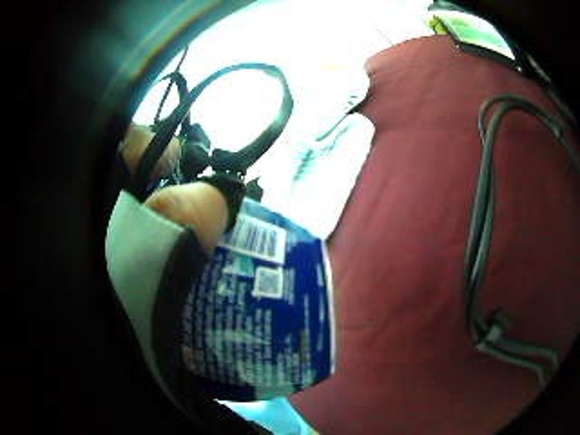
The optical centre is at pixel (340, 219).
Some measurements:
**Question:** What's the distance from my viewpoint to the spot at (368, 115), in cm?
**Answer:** 14.1cm.

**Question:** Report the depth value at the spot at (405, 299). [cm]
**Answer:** 7.1cm.

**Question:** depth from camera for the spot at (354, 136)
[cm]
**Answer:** 13.5cm.

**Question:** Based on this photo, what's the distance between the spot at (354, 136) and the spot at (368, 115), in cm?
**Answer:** 4.1cm.

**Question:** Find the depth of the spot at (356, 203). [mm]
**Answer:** 118mm.

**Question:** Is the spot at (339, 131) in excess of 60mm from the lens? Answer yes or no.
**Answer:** Yes.

